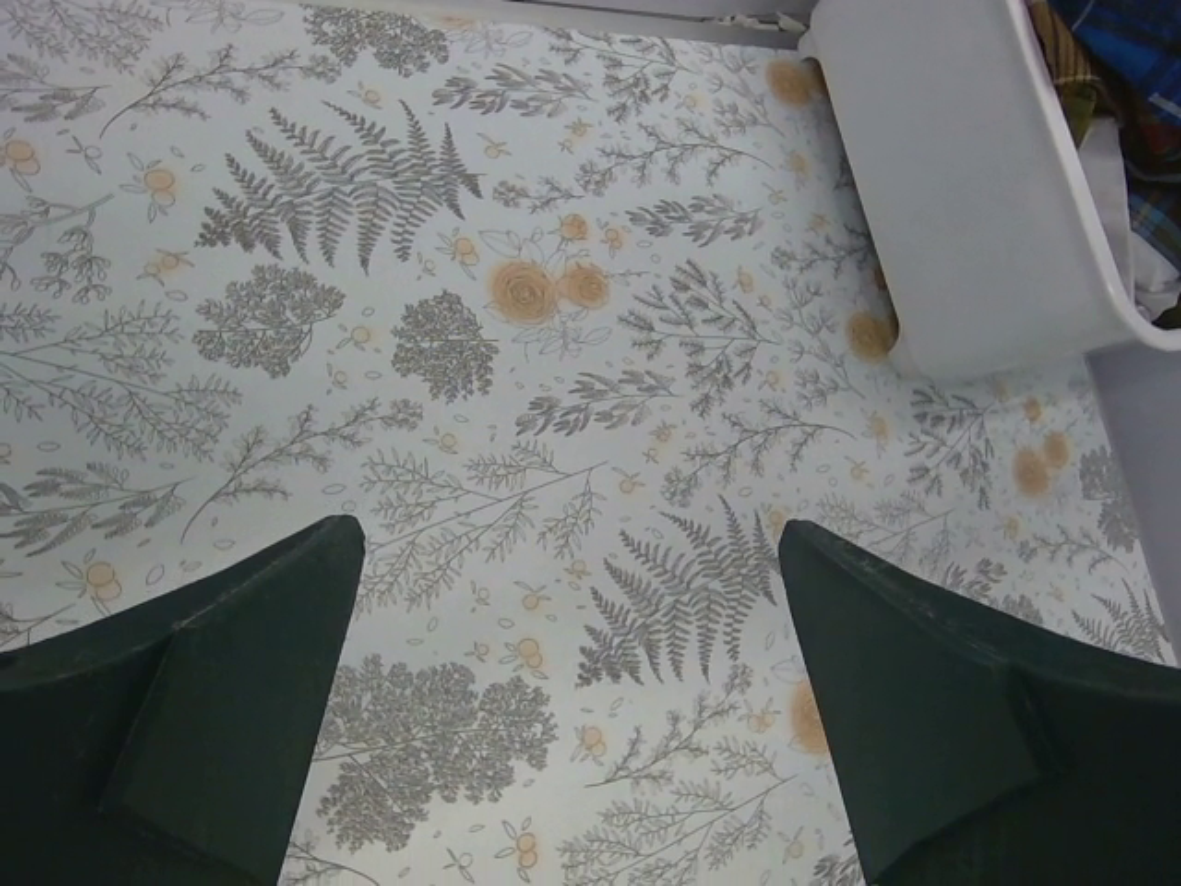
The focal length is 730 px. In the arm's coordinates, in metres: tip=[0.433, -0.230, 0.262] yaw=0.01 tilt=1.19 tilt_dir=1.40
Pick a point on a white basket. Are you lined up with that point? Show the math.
White basket: pixel (993, 253)
Spot straight below the gripper: (377, 601)
Offset right in the image ≈ 0.316 m
Offset up in the image ≈ 0.201 m
Image right, in the arm's axes = (cos(yaw), sin(yaw)) = (cos(0.01), sin(0.01)) = (1.000, 0.010)
Image up, in the arm's axes = (-sin(yaw), cos(yaw)) = (-0.010, 1.000)
Move = offset right · image right + offset up · image up = 0.316 · (1.000, 0.010) + 0.201 · (-0.010, 1.000) = (0.314, 0.204) m
Target = tip + move = (0.433, -0.230) + (0.314, 0.204) = (0.747, -0.026) m
Length of the move = √(0.314² + 0.204²) = 0.374 m
Lined up (within 0.02 m)? 0.374 ≥ 0.02, so no
